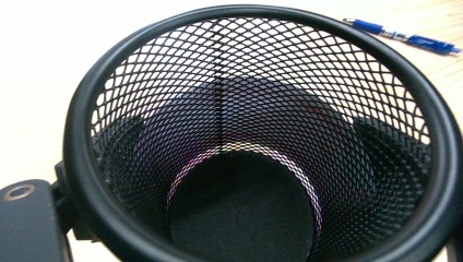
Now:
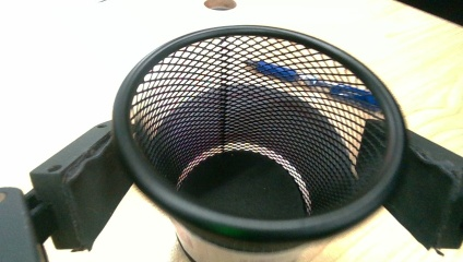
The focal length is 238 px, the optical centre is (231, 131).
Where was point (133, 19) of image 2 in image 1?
out of view
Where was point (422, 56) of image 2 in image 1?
out of view
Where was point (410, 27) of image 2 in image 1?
out of view
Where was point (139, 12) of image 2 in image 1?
out of view
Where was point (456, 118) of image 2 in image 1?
out of view
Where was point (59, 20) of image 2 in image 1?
out of view
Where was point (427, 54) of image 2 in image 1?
out of view
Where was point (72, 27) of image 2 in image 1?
out of view
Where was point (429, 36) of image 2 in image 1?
out of view
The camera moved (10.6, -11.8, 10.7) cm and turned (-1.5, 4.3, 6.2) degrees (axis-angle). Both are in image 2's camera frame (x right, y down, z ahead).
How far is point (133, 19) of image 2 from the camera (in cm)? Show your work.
Match in image 1: out of view, so can't triangulate
Depth by eye ≈ 30.9 cm
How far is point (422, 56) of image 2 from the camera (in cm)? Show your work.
Match in image 1: out of view, so can't triangulate
Depth by eye ≈ 27.2 cm
